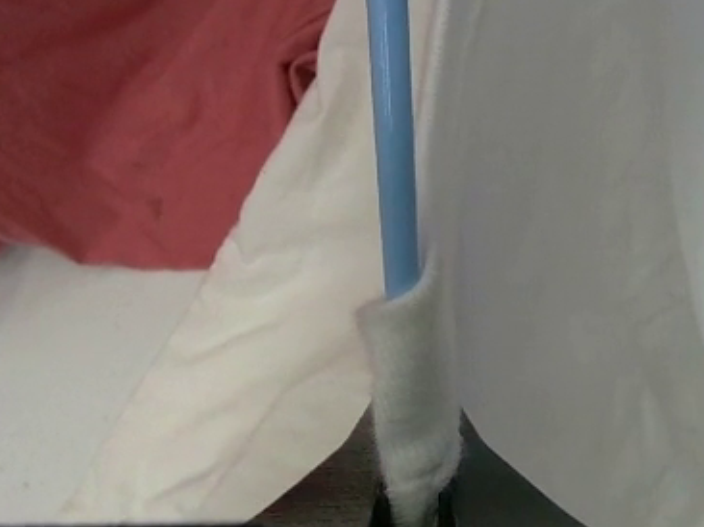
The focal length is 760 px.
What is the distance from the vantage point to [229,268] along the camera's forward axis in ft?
1.469

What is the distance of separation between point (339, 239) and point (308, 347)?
0.062m

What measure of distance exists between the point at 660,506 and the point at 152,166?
33.9cm

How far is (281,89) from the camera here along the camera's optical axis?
41.6 centimetres

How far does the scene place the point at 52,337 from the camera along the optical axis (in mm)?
482

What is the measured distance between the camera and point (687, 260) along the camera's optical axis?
364mm

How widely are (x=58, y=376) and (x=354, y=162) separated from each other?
225 mm

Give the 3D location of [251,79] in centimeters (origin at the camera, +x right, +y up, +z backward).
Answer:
(-5.5, 10.1, -43.1)

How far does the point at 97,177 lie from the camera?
0.466 meters

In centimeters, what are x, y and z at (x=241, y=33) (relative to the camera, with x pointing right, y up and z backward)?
(-6.2, 13.1, -44.7)

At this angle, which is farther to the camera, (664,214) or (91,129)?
(91,129)

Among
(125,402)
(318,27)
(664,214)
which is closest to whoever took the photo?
(664,214)

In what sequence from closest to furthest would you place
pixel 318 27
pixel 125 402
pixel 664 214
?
pixel 664 214 < pixel 318 27 < pixel 125 402

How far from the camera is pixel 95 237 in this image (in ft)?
1.526

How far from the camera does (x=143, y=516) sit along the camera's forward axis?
1.444 ft

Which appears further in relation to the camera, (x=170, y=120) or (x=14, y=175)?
(x=170, y=120)

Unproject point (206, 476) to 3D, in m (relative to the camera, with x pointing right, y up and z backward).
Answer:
(-0.081, -0.120, -0.431)

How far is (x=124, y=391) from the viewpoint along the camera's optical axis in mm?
459

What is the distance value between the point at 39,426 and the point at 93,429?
0.126ft

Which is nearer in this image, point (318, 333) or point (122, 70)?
point (318, 333)

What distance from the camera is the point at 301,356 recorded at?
0.424m

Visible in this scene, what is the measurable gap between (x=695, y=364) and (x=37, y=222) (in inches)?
14.16

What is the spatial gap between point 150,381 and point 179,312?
0.144ft
